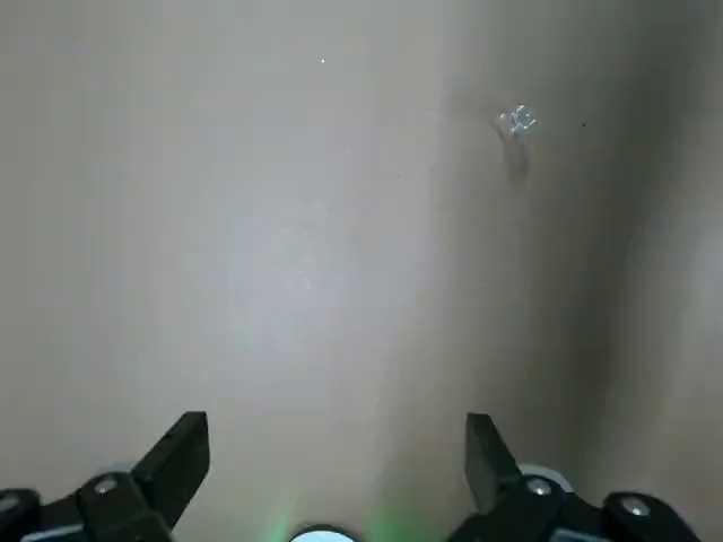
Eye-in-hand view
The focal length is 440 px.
<question>What's the length of the vector from the spot at pixel (391, 311) to the spot at pixel (288, 460)?
A) 125.9 cm
B) 29.1 cm
C) 261.7 cm
D) 60.6 cm</question>
<answer>B</answer>
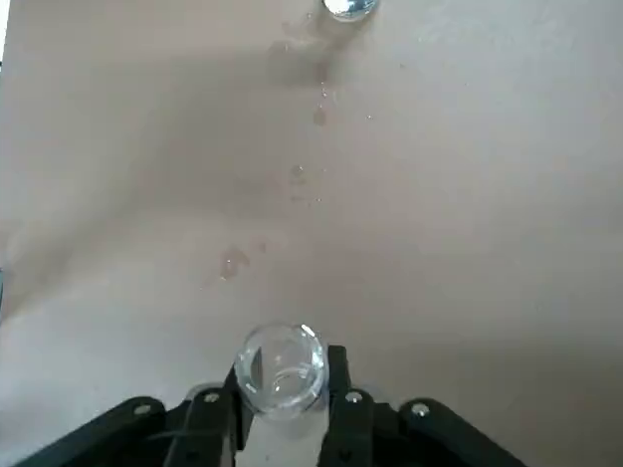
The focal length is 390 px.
<question>What's the length of the vector from the spot at pixel (302, 136) to the spot at pixel (320, 452)?
A) 117.8 cm
B) 31.2 cm
C) 48.6 cm
D) 75.7 cm</question>
<answer>B</answer>
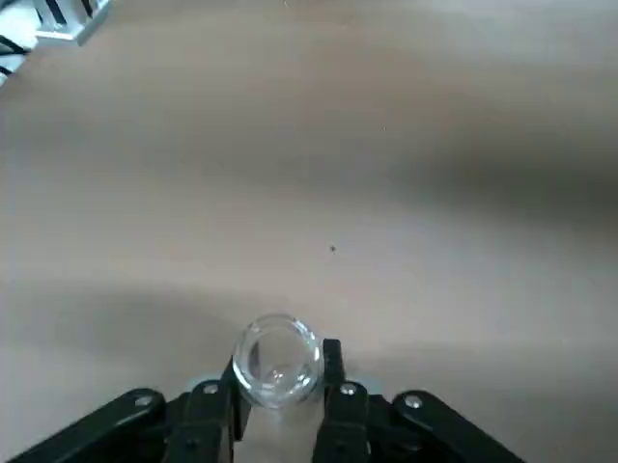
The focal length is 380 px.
<question>What's the length of the vector from the spot at pixel (487, 140) to the spot at pixel (329, 322)?
A) 155.6 cm
B) 19.8 cm
C) 39.3 cm
D) 78.2 cm</question>
<answer>B</answer>
